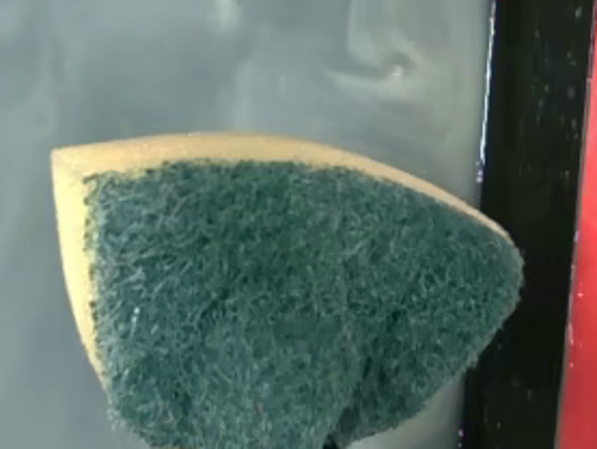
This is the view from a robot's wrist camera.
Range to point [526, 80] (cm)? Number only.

18.6

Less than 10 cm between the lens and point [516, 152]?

no

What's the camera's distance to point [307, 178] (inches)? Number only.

3.2

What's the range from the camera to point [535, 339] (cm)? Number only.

17.7

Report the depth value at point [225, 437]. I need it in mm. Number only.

76

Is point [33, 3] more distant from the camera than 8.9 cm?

yes

